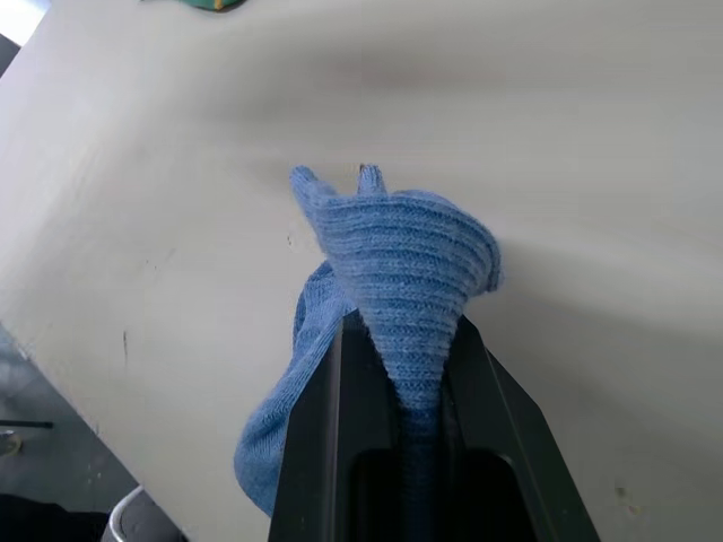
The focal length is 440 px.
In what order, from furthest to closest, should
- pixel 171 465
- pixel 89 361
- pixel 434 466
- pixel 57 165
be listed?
pixel 57 165 → pixel 89 361 → pixel 171 465 → pixel 434 466

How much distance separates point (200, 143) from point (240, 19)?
108 millimetres

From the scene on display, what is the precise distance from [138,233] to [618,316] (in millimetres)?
232

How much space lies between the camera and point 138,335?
0.674 ft

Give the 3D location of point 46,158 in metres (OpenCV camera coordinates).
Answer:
(-0.258, -0.088, 0.356)

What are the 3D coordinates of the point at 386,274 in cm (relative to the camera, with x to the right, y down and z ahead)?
(0.4, 0.1, 6.7)

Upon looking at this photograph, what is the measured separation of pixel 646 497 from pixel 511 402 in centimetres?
6.5

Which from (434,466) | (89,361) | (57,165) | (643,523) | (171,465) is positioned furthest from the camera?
(57,165)

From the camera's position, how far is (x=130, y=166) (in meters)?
0.282

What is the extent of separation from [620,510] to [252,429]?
86mm

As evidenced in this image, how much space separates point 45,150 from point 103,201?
14.2 cm

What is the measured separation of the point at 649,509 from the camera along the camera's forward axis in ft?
0.316

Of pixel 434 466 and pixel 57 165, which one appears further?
pixel 57 165

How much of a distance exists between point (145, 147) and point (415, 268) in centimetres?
27.4

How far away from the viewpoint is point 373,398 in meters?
0.061

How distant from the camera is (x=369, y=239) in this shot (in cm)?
6.8

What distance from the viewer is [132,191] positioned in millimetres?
266

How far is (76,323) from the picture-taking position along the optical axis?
0.235 metres

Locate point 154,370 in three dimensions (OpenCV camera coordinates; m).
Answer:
(-0.091, 0.046, 0.191)

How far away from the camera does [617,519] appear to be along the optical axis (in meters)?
0.098

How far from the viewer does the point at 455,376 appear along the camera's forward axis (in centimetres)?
6.4

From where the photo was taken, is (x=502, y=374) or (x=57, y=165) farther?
(x=57, y=165)

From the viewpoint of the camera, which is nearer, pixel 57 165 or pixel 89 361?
pixel 89 361
